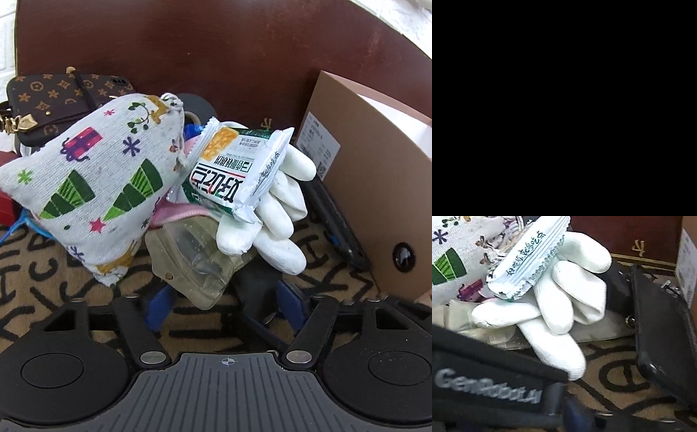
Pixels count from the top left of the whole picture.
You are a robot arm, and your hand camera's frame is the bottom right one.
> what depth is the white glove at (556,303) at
About 0.172m from the camera.
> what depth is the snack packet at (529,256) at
About 0.160m from the camera.
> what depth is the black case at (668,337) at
About 0.198m from the camera.
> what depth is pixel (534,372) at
About 0.066m from the camera.
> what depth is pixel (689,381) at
About 0.175m from the camera.
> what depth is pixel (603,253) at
About 0.172m from the camera.
